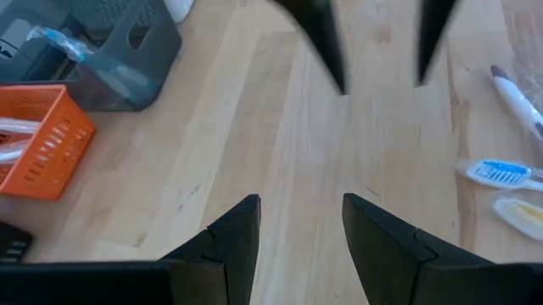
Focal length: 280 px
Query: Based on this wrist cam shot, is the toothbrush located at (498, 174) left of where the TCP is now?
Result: no
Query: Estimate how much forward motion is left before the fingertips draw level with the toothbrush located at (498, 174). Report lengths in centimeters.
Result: 6.8 cm
